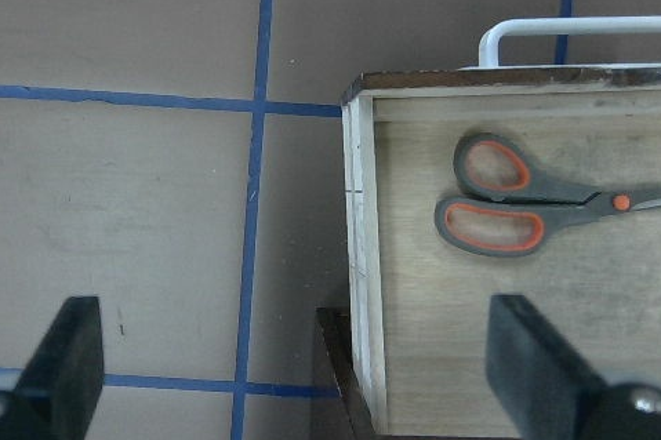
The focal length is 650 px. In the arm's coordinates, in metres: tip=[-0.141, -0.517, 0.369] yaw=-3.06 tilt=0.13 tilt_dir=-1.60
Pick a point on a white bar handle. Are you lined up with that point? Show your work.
White bar handle: at (646, 22)
Spot straight below the gripper: (266, 158)
Offset right in the image ≈ 0.228 m
Offset up in the image ≈ 0.092 m
Image right, in the arm's axes = (cos(yaw), sin(yaw)) = (cos(-3.06), sin(-3.06)) = (-0.997, -0.082)
Image up, in the arm's axes = (-sin(yaw), cos(yaw)) = (0.082, -0.997)
Move = offset right · image right + offset up · image up = 0.228 · (-0.997, -0.082) + 0.092 · (0.082, -0.997) = (-0.220, -0.110) m
Goal = tip + move = (-0.141, -0.517) + (-0.220, -0.110) = (-0.361, -0.627) m
Distance to move = √((-0.220)² + (-0.110)²) = 0.246 m
Lined up (within 0.02 m)? 0.246 ≥ 0.02, so no
